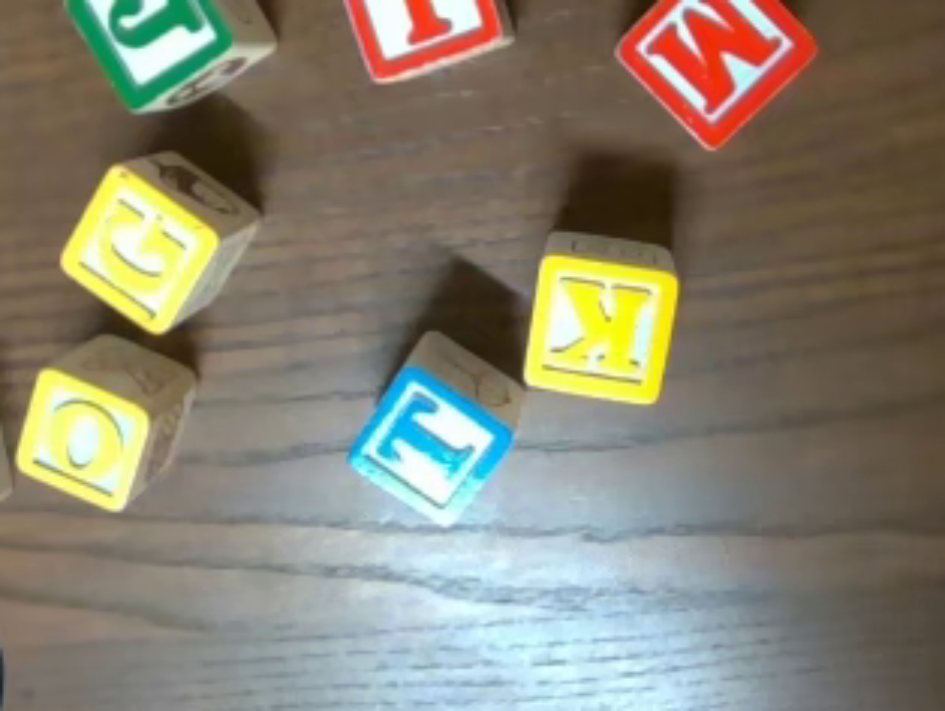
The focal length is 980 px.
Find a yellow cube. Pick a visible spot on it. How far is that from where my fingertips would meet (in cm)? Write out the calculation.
Where the fingertips would meet: pixel (460, 637), depth ≈ 9.5 cm
Yellow cube: pixel (609, 284), depth ≈ 21.1 cm
Ahead = object depth - fingertip depth = 21.1 - 9.5 = 11.6 cm
Right of the fingertips ≈ 3.2 cm
Down from the fingertips ≈ -3.3 cm
Distance = sqrt(ahead^2 + right^2 + down^2) = sqrt(11.6^2 + 3.2^2 + (-3.3)^2) = 12.5 cm
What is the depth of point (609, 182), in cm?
23.6
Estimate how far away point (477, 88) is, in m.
0.236
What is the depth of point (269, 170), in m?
0.248
